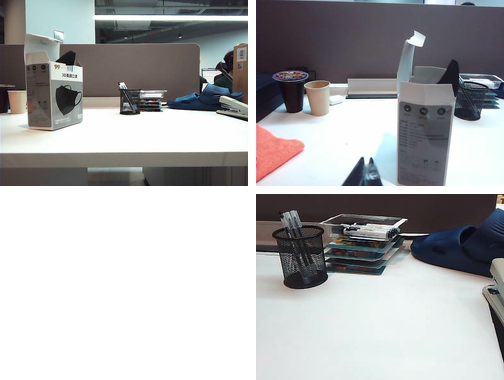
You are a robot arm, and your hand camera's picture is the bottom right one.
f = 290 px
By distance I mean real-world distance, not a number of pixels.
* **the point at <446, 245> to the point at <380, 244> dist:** 5.5 inches.
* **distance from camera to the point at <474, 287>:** 20.7 inches.
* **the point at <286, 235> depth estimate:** 22.3 inches.
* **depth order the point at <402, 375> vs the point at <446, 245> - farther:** The point at <446, 245>.
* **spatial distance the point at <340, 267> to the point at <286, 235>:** 4.9 inches.
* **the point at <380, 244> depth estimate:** 24.4 inches.
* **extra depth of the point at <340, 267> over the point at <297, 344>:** 8.7 inches.
